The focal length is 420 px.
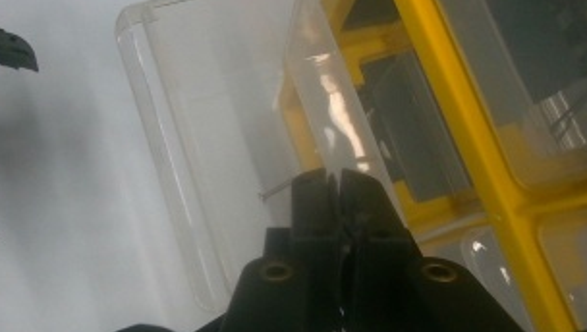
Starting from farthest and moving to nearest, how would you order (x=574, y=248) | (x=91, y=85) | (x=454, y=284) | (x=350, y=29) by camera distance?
(x=91, y=85) → (x=350, y=29) → (x=574, y=248) → (x=454, y=284)

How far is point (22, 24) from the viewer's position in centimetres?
34.7

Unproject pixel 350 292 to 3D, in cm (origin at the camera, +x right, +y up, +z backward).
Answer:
(1.1, -2.5, -8.1)

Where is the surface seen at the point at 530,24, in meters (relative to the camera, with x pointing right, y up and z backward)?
(0.072, 0.043, -0.129)

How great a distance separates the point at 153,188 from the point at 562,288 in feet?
0.923

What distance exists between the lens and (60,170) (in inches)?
12.76

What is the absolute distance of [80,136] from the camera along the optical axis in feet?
1.092

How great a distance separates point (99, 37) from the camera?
0.356m

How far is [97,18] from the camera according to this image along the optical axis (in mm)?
359

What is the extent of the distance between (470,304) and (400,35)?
221 millimetres

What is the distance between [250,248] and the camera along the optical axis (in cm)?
33.1

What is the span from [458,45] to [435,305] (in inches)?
4.43

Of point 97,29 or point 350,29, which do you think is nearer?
point 350,29

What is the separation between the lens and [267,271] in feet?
0.242

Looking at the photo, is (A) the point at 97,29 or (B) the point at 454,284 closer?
(B) the point at 454,284

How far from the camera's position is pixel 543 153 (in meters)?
0.131

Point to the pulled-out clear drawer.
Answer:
[201, 134]
